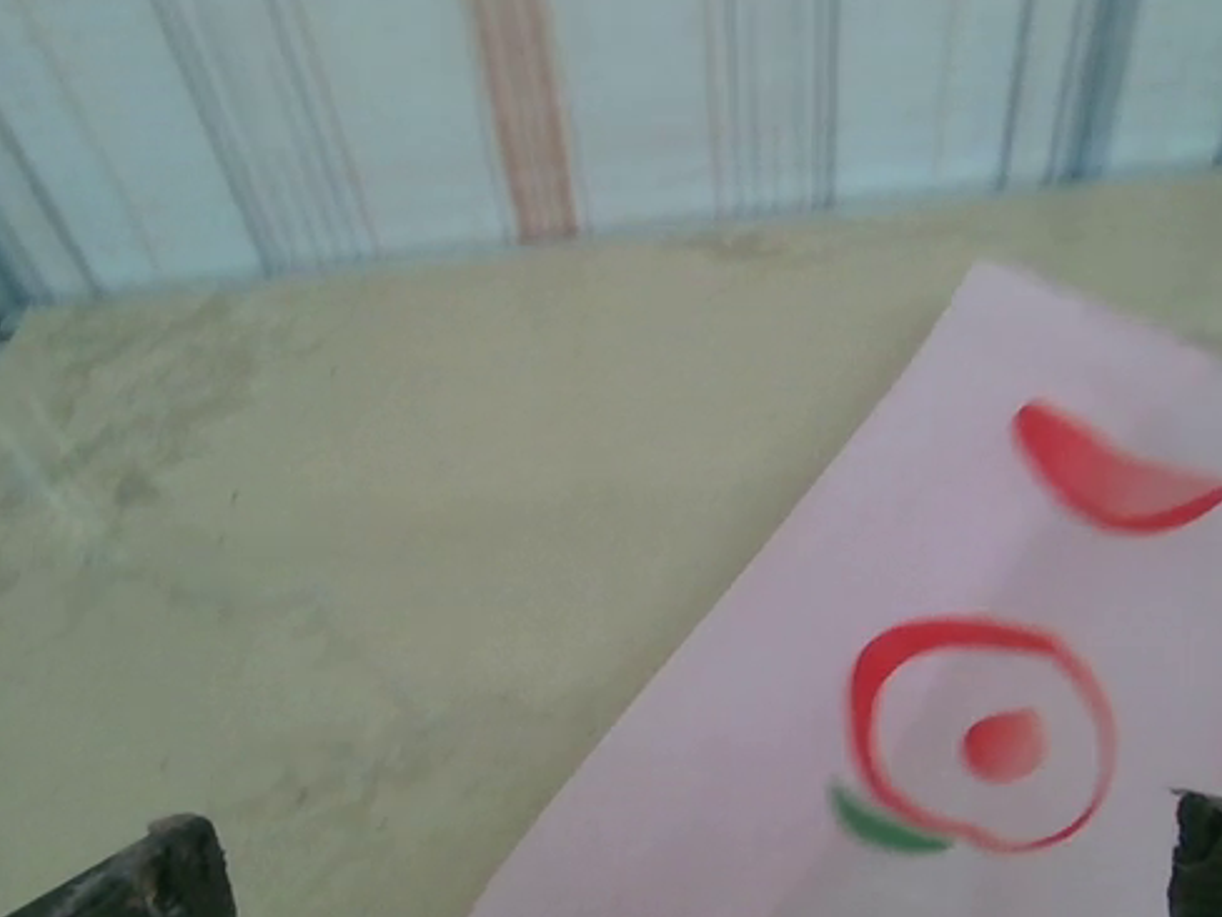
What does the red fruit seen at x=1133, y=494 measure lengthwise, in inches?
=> It comes to about 2.1 in.
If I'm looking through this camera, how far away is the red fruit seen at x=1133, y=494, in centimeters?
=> Around 28.2 cm.
